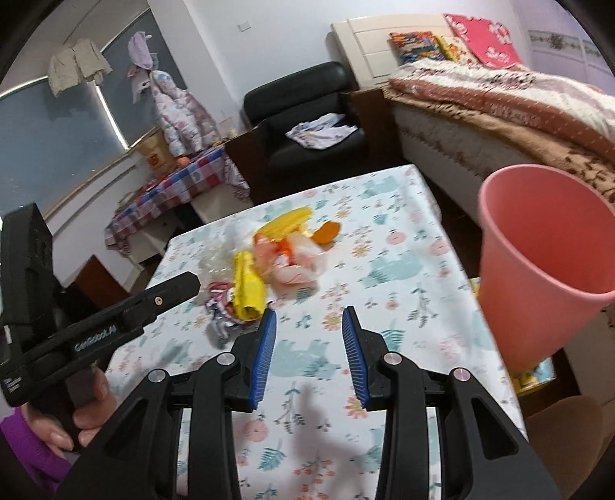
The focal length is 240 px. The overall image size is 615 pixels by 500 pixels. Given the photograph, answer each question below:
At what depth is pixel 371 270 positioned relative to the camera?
24.0cm

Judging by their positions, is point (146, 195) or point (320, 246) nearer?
point (320, 246)

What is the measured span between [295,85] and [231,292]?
5.531ft

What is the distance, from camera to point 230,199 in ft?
4.622

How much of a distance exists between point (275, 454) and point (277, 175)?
49.68 inches

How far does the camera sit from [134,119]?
1.526 m

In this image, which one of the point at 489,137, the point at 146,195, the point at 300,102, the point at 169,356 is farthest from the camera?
the point at 300,102

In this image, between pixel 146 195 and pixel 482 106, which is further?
pixel 146 195

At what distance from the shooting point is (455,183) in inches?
29.61

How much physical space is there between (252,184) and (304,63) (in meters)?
1.109

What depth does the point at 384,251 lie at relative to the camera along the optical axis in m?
0.252

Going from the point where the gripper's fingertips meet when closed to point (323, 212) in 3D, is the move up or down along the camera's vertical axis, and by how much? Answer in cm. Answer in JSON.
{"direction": "up", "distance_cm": 9.9}

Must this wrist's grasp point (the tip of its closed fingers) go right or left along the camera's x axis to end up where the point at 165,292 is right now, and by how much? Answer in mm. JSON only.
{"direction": "left", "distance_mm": 95}

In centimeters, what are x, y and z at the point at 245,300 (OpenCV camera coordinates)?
(-5.9, 4.3, 21.2)

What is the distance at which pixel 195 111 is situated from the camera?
1.386 metres

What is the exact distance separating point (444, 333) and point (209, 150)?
1.640 m

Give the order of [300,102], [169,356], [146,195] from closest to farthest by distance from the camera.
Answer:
[169,356] < [146,195] < [300,102]

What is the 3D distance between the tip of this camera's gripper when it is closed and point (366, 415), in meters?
0.089

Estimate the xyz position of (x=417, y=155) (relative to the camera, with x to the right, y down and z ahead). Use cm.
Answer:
(54.2, -49.2, 102.4)

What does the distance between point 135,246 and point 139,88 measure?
1287 mm

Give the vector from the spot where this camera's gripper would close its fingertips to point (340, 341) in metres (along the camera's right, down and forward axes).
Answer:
(0.026, 0.039, 0.064)

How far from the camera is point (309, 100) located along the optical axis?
4.643ft

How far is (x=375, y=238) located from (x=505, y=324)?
192 mm

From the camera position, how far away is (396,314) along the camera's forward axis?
7.54 inches

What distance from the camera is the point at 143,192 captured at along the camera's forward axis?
1.423m

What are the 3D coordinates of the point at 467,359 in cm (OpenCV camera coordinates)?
(11.6, 7.7, 13.2)

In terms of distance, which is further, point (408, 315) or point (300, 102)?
point (300, 102)
